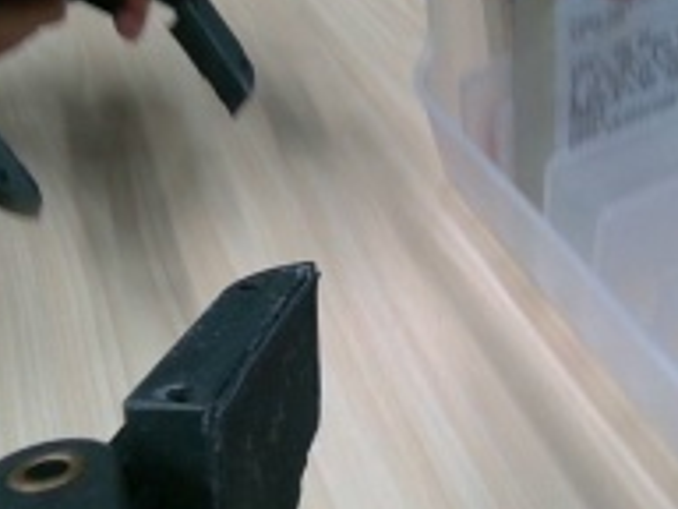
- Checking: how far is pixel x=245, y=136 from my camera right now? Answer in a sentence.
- Measured from the camera, pixel x=245, y=136 is 35.2 cm away.
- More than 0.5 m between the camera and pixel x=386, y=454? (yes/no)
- no
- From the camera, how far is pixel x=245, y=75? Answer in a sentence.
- Pixel x=245, y=75 has a depth from the camera of 28.7 cm.
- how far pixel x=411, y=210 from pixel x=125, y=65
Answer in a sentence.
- The segment joining pixel x=411, y=210 and pixel x=125, y=65 has a length of 19.6 cm.
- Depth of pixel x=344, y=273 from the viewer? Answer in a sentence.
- From where the picture was taken, pixel x=344, y=273 is about 28.2 cm away.
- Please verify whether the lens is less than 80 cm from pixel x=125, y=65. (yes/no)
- yes
